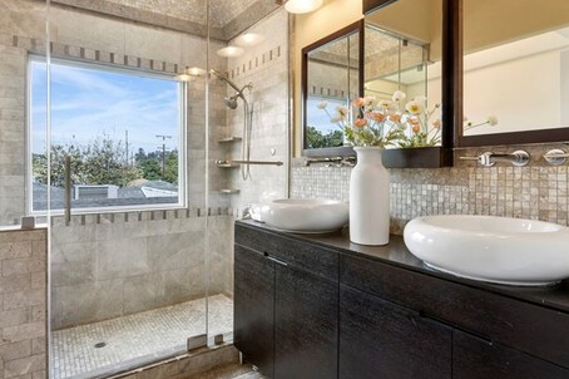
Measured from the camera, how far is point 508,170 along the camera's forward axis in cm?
132

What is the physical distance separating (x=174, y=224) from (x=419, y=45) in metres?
2.13

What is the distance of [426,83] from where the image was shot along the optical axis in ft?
5.05

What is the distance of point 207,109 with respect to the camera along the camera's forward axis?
107 inches

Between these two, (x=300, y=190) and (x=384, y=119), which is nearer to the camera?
(x=384, y=119)

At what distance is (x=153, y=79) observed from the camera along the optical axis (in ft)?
8.47

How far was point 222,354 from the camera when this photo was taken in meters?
2.14

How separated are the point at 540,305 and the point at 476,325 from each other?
0.17 m

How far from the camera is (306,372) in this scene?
154cm

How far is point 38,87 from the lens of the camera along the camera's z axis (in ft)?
6.60

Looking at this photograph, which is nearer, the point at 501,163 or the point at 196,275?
the point at 501,163

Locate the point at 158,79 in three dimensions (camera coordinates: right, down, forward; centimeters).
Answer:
(-102, -88, 260)

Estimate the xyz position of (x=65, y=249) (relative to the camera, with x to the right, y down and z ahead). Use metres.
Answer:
(-1.54, 0.42, 2.26)

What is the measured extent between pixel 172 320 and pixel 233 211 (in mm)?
938

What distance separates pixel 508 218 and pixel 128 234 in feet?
7.98

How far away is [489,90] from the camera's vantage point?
1367 mm

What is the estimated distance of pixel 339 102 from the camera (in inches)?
80.3

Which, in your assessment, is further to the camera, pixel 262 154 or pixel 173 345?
pixel 262 154

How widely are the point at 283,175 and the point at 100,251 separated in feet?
4.92

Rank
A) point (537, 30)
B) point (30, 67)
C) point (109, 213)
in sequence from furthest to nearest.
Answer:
point (109, 213)
point (30, 67)
point (537, 30)

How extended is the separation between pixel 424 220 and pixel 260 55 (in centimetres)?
189

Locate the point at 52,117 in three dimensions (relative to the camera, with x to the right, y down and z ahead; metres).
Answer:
(-1.56, -0.48, 2.12)

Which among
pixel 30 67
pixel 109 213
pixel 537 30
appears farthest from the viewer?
pixel 109 213
